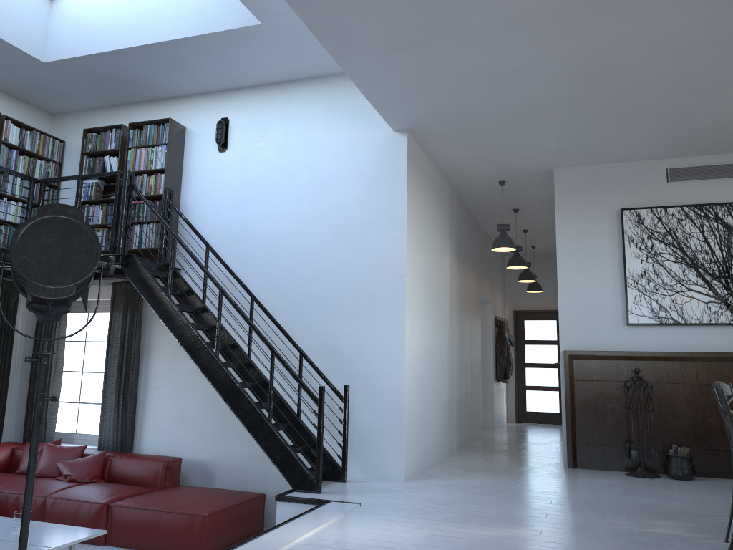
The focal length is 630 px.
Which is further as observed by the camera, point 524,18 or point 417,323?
point 417,323

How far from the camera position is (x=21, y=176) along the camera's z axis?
250 inches

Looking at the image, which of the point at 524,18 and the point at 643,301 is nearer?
the point at 524,18

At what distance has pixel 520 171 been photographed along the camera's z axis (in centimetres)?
749

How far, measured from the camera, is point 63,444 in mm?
7024

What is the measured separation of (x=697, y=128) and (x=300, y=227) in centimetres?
398

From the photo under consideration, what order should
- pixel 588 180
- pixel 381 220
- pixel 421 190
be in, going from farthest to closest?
pixel 588 180, pixel 421 190, pixel 381 220

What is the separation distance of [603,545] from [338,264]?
3.43 m

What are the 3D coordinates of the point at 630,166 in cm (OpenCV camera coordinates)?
(293, -92, 705)

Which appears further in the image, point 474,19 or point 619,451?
point 619,451

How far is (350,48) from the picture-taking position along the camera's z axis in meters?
4.69

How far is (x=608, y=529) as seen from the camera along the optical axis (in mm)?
4079

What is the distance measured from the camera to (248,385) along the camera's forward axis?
573 cm

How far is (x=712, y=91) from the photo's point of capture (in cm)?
527

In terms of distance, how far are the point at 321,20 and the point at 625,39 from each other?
215cm

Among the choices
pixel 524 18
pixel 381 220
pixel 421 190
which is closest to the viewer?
pixel 524 18

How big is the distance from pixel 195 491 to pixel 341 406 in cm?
149

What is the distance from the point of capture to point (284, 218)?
655 centimetres

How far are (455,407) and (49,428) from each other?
468 cm

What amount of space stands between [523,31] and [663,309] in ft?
12.1

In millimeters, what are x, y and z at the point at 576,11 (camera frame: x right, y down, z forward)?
(1373, -1558, 4146)

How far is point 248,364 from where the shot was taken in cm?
607

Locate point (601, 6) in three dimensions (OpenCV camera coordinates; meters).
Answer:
(1.51, -1.57, 4.08)
